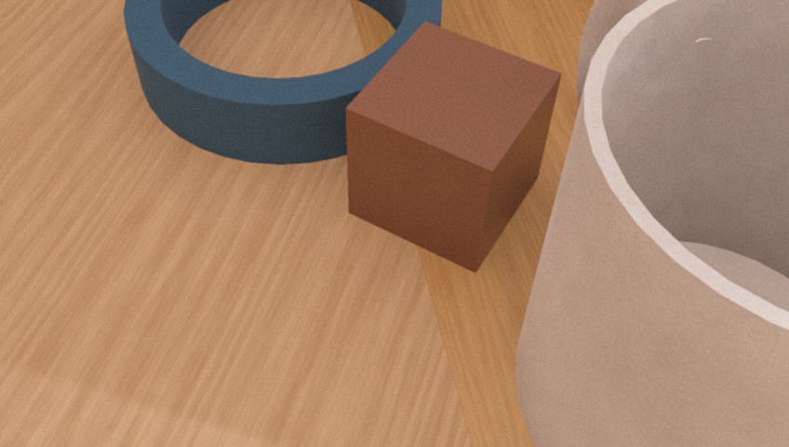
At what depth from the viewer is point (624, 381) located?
15.2cm

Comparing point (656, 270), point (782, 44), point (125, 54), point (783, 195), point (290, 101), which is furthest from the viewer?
point (125, 54)

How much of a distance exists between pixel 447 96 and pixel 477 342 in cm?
6.2

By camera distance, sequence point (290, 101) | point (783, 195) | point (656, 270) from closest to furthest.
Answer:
1. point (656, 270)
2. point (783, 195)
3. point (290, 101)

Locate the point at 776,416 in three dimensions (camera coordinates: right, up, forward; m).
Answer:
(0.059, -0.030, 0.133)

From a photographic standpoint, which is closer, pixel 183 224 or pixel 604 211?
pixel 604 211

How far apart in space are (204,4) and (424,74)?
4.36 inches

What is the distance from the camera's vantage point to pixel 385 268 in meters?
0.23

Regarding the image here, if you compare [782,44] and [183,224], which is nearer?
[782,44]

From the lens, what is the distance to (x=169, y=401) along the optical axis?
0.20 meters

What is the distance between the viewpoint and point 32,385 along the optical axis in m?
0.21

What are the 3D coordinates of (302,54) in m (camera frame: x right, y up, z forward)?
(-0.031, 0.056, 0.286)

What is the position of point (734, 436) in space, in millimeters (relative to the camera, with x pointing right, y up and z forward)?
(56, -35, 141)

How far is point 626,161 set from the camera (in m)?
0.20

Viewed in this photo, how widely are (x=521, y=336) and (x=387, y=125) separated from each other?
2.38 inches

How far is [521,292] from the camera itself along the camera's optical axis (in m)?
0.23

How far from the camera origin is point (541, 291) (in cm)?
17.9

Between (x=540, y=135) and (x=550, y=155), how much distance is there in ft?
0.10

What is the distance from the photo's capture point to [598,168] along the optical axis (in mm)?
137

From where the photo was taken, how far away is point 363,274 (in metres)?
0.23

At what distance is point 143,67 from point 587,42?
0.13 metres

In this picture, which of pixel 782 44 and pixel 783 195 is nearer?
pixel 782 44
